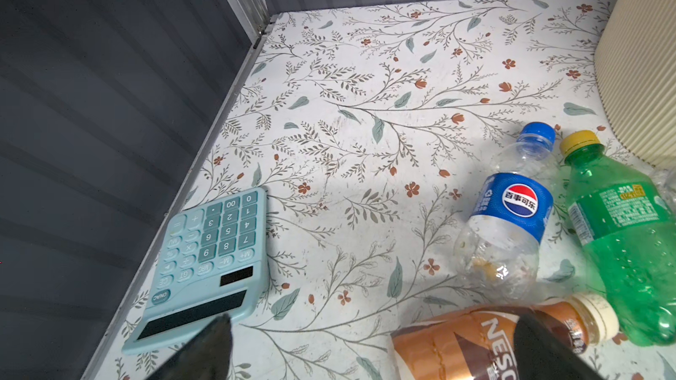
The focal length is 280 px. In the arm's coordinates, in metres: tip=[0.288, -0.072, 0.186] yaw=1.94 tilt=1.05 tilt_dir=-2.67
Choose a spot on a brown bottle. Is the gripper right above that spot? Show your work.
Brown bottle: pixel (453, 353)
Where the gripper would land: (398, 351)
Offset right in the picture ≈ 0.036 m
Offset up in the picture ≈ -0.002 m
Picture right, in the arm's axes = (cos(yaw), sin(yaw)) = (cos(1.94), sin(1.94)) = (-0.361, 0.933)
Picture up, in the arm's axes = (-sin(yaw), cos(yaw)) = (-0.933, -0.361)
Move = offset right · picture right + offset up · picture up = 0.036 · (-0.361, 0.933) + (-0.002) · (-0.933, -0.361) = (-0.011, 0.034) m
Goal = tip + move = (0.288, -0.072) + (-0.011, 0.034) = (0.277, -0.038) m
Distance to move = √((-0.011)² + 0.034²) = 0.036 m
Lined up (within 0.02 m)? 0.036 ≥ 0.02, so no
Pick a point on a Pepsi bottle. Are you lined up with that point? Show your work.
Pepsi bottle: pixel (495, 256)
Where the gripper would land: (398, 351)
Offset right in the picture ≈ 0.073 m
Offset up in the picture ≈ 0.053 m
Picture right, in the arm's axes = (cos(yaw), sin(yaw)) = (cos(1.94), sin(1.94)) = (-0.361, 0.933)
Picture up, in the arm's axes = (-sin(yaw), cos(yaw)) = (-0.933, -0.361)
Move = offset right · picture right + offset up · picture up = 0.073 · (-0.361, 0.933) + 0.053 · (-0.933, -0.361) = (-0.076, 0.049) m
Goal = tip + move = (0.288, -0.072) + (-0.076, 0.049) = (0.212, -0.023) m
Distance to move = √((-0.076)² + 0.049²) = 0.090 m
Lined up (within 0.02 m)? 0.090 ≥ 0.02, so no
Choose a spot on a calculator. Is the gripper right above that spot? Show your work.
Calculator: pixel (212, 274)
Where the gripper would land: (398, 351)
Offset right in the picture ≈ -0.182 m
Offset up in the picture ≈ 0.064 m
Picture right, in the arm's axes = (cos(yaw), sin(yaw)) = (cos(1.94), sin(1.94)) = (-0.361, 0.933)
Picture up, in the arm's axes = (-sin(yaw), cos(yaw)) = (-0.933, -0.361)
Move = offset right · picture right + offset up · picture up = -0.182 · (-0.361, 0.933) + 0.064 · (-0.933, -0.361) = (0.006, -0.193) m
Goal = tip + move = (0.288, -0.072) + (0.006, -0.193) = (0.294, -0.265) m
Distance to move = √(0.006² + (-0.193)²) = 0.193 m
Lined up (within 0.02 m)? 0.193 ≥ 0.02, so no
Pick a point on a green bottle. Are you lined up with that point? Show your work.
Green bottle: pixel (667, 300)
Where the gripper would land: (398, 351)
Offset right in the picture ≈ 0.173 m
Offset up in the picture ≈ 0.024 m
Picture right, in the arm's axes = (cos(yaw), sin(yaw)) = (cos(1.94), sin(1.94)) = (-0.361, 0.933)
Picture up, in the arm's axes = (-sin(yaw), cos(yaw)) = (-0.933, -0.361)
Move = offset right · picture right + offset up · picture up = 0.173 · (-0.361, 0.933) + 0.024 · (-0.933, -0.361) = (-0.085, 0.153) m
Goal = tip + move = (0.288, -0.072) + (-0.085, 0.153) = (0.203, 0.081) m
Distance to move = √((-0.085)² + 0.153²) = 0.175 m
Lined up (within 0.02 m)? 0.175 ≥ 0.02, so no
